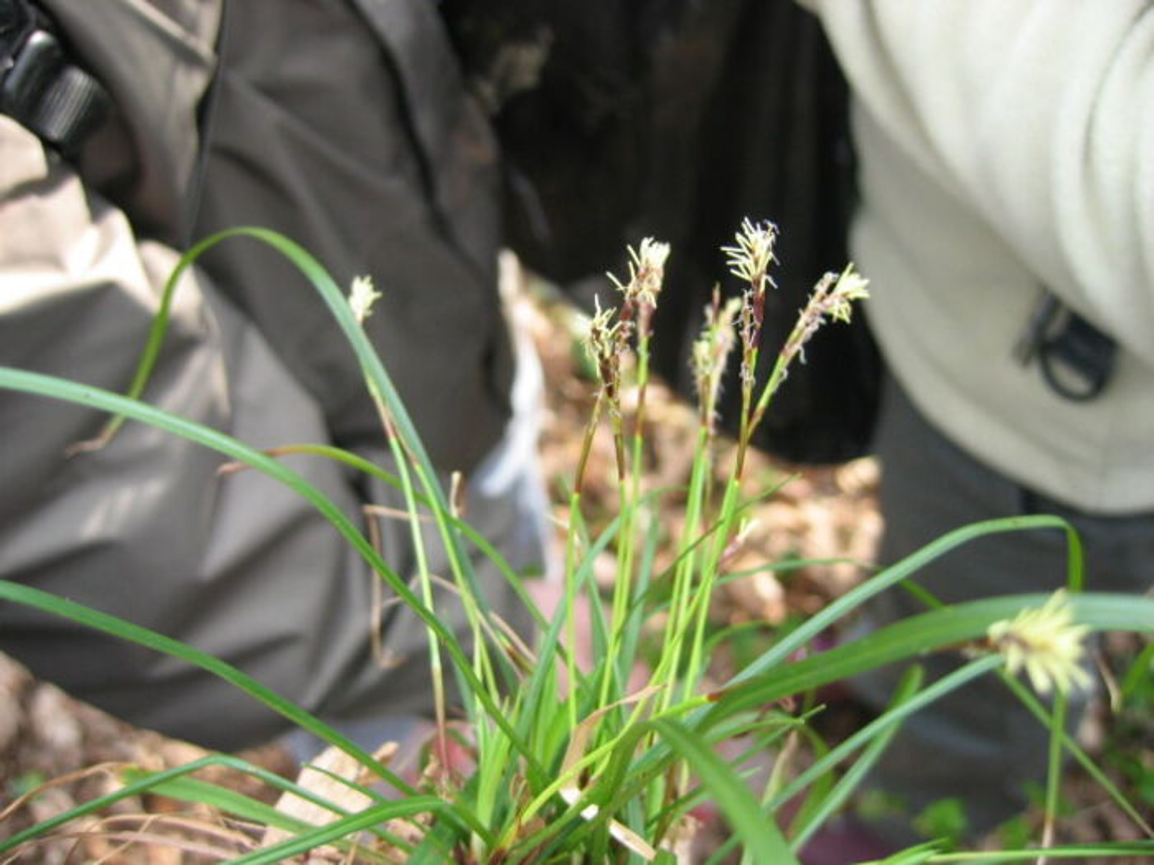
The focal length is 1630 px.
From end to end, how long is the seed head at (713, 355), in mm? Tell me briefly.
Estimated 25 millimetres.
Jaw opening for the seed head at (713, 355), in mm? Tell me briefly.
7 millimetres or so.
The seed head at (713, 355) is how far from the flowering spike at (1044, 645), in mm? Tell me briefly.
Around 98 millimetres.
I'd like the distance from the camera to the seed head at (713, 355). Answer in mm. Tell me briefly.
Depth: 302 millimetres.
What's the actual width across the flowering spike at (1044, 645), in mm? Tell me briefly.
I'd put it at 14 millimetres.
